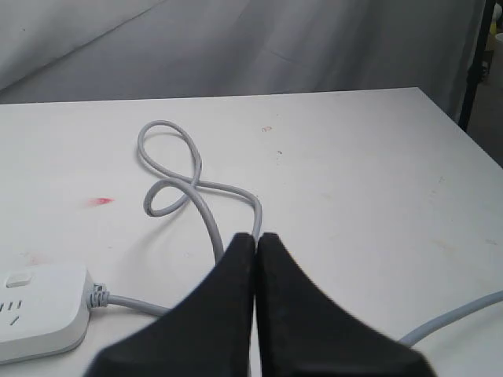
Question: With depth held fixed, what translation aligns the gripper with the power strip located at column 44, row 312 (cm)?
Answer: 14.7 cm left, 11.8 cm down

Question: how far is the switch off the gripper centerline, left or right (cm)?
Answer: 18.0 cm left

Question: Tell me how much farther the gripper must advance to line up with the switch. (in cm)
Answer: 15.8 cm

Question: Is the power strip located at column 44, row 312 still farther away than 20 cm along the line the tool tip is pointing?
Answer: no

